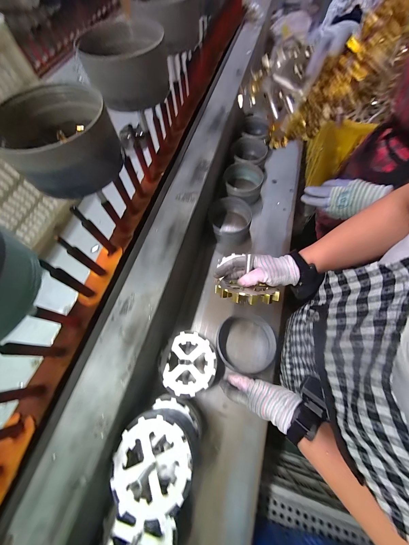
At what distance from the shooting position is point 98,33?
13.37 inches

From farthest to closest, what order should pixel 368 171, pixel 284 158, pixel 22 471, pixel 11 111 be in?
pixel 284 158
pixel 368 171
pixel 22 471
pixel 11 111

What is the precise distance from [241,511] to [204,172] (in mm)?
783

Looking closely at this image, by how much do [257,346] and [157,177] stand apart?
20.20 inches

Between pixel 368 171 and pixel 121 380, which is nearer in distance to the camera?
pixel 121 380

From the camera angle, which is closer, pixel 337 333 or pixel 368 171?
pixel 337 333

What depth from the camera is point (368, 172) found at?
483 millimetres

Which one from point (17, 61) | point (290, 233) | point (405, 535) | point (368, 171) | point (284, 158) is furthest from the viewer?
point (284, 158)

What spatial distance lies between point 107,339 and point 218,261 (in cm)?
37.7

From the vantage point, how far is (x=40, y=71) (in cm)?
78.2

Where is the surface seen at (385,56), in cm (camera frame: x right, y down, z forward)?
(27.4, -32.7, 30.3)

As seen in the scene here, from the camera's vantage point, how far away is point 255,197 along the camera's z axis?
0.705 meters

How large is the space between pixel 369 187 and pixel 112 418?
2.145 feet

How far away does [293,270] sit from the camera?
0.387 m

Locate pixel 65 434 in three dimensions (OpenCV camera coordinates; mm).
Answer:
(-220, 256, 316)

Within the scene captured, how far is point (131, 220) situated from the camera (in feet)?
1.478

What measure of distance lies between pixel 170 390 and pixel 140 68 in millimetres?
568

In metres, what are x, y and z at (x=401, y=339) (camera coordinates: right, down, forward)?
(0.167, 0.057, 0.170)

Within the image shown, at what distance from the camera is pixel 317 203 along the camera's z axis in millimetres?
493

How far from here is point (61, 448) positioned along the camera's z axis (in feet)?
1.012

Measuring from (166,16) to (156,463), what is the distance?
2.700 feet

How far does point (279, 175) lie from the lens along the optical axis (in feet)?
2.752
